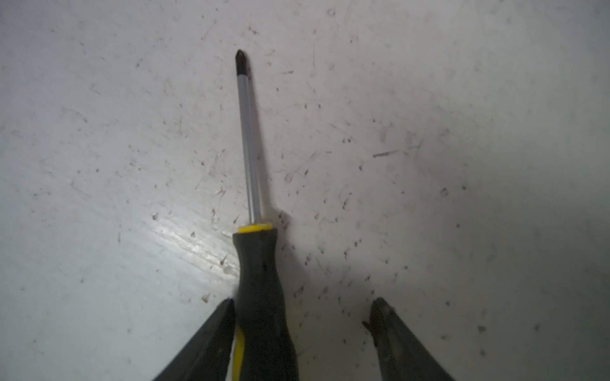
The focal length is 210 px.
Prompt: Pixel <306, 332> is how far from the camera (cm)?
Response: Roughly 9.7 centimetres.

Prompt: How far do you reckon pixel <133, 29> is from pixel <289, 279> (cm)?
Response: Roughly 13.2 centimetres.

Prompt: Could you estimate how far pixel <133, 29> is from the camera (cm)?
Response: Roughly 10.1 centimetres.

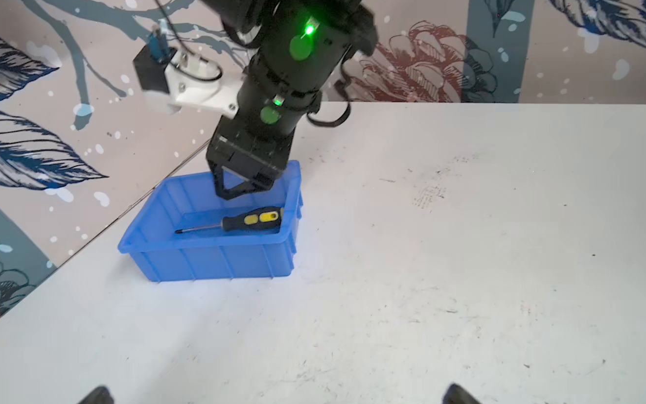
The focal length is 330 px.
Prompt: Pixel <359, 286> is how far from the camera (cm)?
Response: Roughly 33.0 centimetres.

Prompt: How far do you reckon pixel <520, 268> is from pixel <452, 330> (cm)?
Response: Roughly 9.0 centimetres.

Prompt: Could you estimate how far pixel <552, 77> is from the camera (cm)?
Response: Roughly 57.5 centimetres.

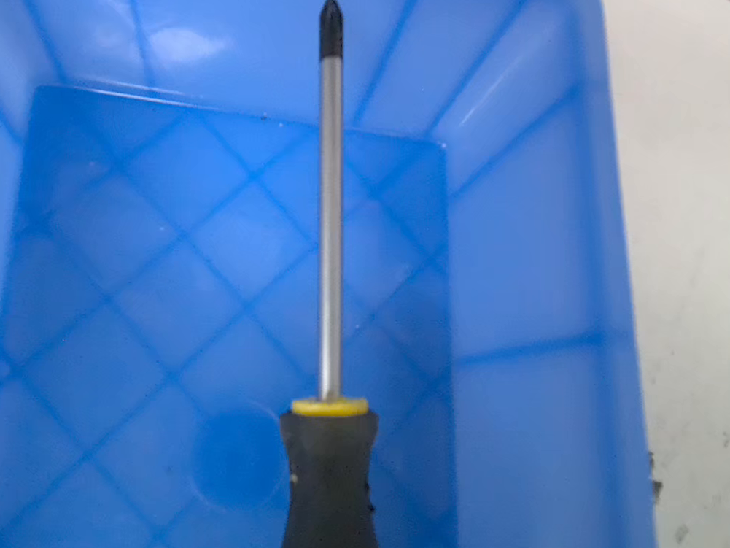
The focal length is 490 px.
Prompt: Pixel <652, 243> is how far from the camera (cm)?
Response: Roughly 17.7 centimetres.

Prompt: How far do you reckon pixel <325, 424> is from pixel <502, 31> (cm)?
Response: Roughly 8.9 centimetres.

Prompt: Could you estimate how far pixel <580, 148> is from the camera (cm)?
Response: Roughly 10.4 centimetres.

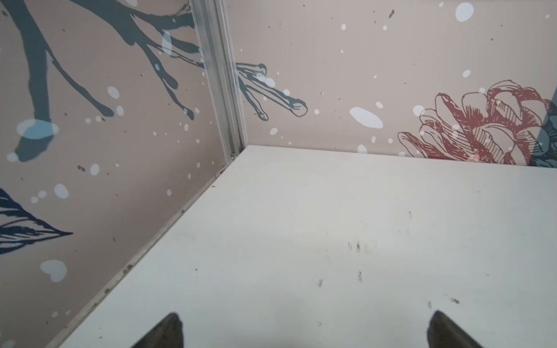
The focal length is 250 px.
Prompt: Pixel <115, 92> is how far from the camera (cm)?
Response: Roughly 33.1 centimetres.

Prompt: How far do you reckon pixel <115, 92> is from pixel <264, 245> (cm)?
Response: Roughly 25.2 centimetres.

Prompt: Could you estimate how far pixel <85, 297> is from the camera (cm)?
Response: Roughly 31.2 centimetres.

